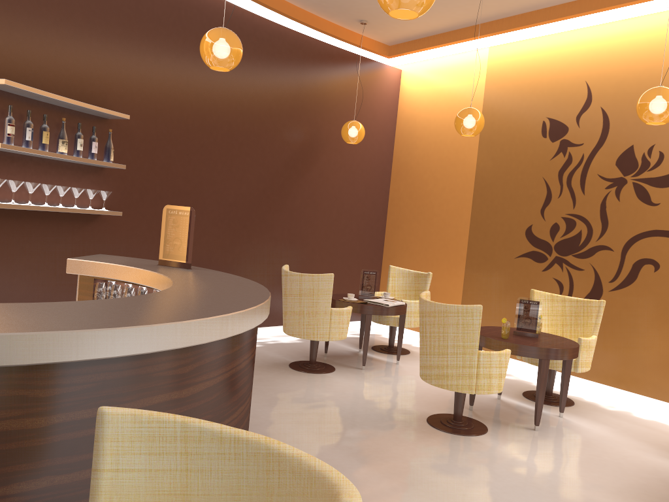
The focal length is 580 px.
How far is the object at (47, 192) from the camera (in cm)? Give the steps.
Edges: (47, 184), (47, 205)
Real span: about 16.6 cm
Span in the image = 205 - 184 = 21 px
Distance from the camera = focal length * real span / span in the image = 580 * 16.6 / 21 = 458.5 cm
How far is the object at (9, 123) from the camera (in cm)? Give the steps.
Edges: (11, 105), (8, 144)
Real span: about 28.4 cm
Span in the image = sqrt((11 - 8)^2 + (144 - 105)^2) = 39 px
Distance from the camera = focal length * real span / span in the image = 580 * 28.4 / 39 = 422.4 cm
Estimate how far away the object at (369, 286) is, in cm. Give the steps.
Edges: (370, 270), (367, 296)
Real span: about 30.0 cm
Span in the image = sqrt((370 - 367)^2 + (296 - 270)^2) = 26 px
Distance from the camera = focal length * real span / span in the image = 580 * 30.0 / 26 = 669.2 cm
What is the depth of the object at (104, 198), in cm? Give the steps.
Edges: (105, 190), (105, 210)
Real span: about 18.0 cm
Span in the image = 210 - 190 = 20 px
Distance from the camera = focal length * real span / span in the image = 580 * 18.0 / 20 = 522.0 cm
